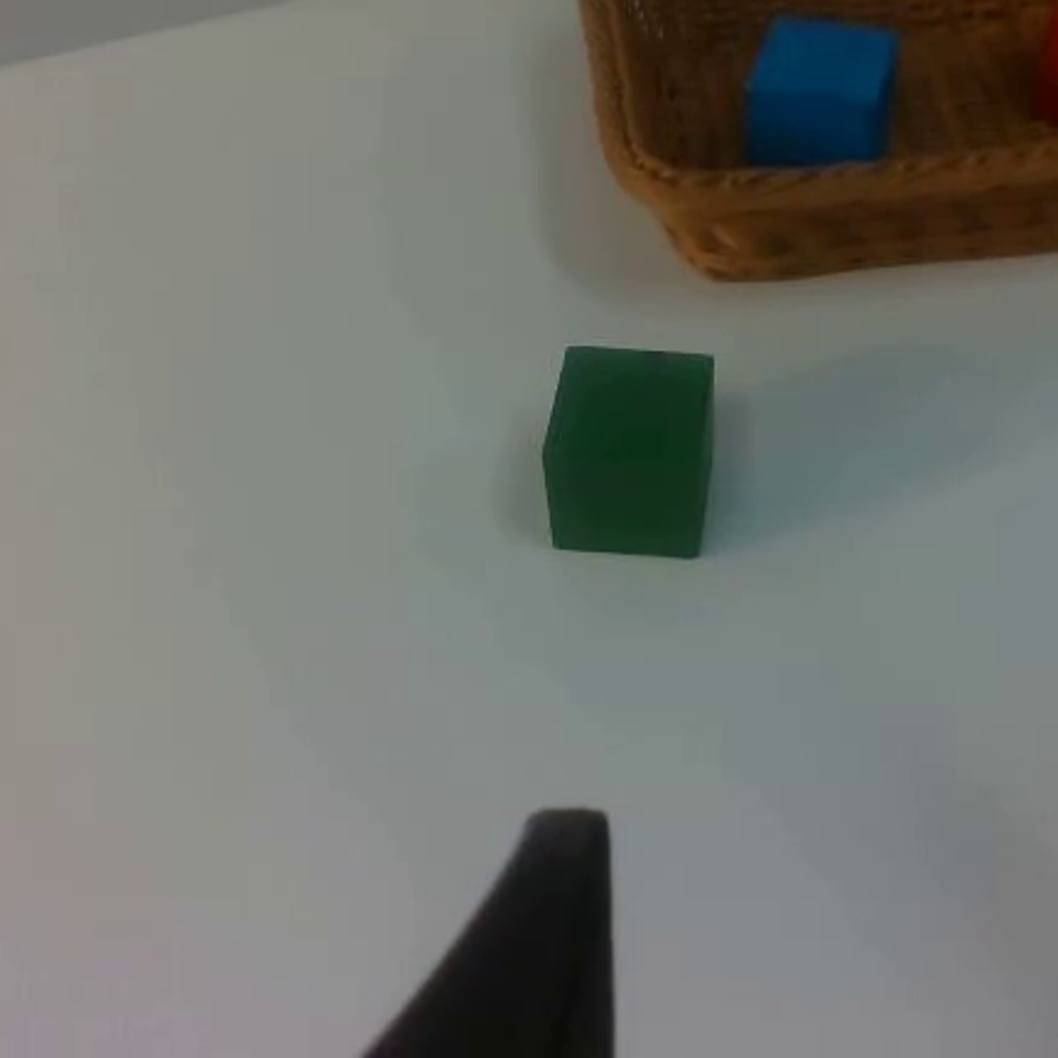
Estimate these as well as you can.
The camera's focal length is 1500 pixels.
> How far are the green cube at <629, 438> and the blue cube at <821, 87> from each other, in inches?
7.0 in
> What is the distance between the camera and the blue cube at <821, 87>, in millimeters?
562 mm
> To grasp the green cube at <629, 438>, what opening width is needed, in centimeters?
5.1 cm
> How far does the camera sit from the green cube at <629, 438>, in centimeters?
47.0 cm
